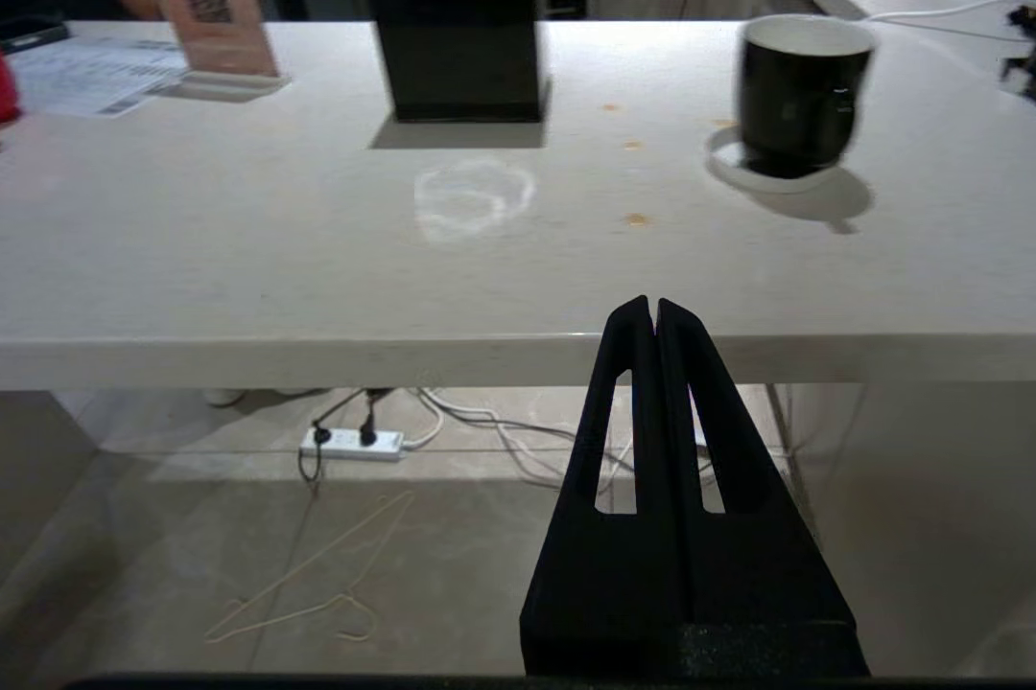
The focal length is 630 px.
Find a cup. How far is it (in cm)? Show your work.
Location: (800, 95)
Endpoints: (737, 92), (856, 102)
Size in the image = sqrt((856 - 737)^2 + (102 - 92)^2) = 119 px
Real size: about 8.0 cm
Distance = focal length * real size / size in the image = 630 * 8.0 / 119 = 42.4 cm
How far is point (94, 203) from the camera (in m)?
0.450
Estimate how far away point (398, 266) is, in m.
0.390
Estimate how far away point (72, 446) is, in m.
1.283
